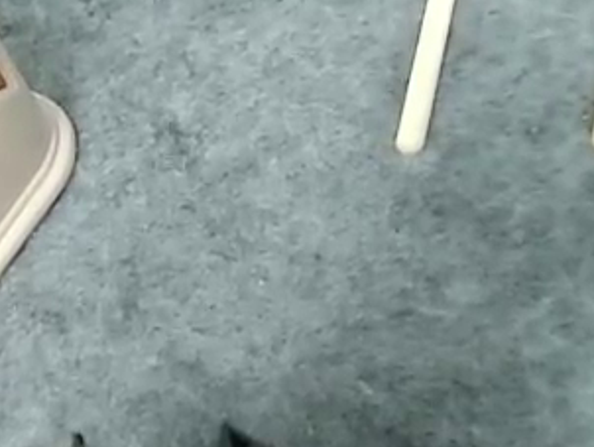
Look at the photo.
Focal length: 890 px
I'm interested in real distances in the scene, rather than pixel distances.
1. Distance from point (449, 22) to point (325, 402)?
approx. 8.4 centimetres
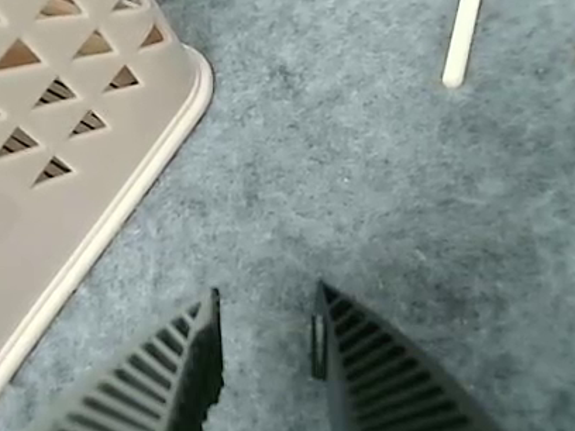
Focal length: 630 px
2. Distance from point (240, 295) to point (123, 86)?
approx. 6.2 centimetres
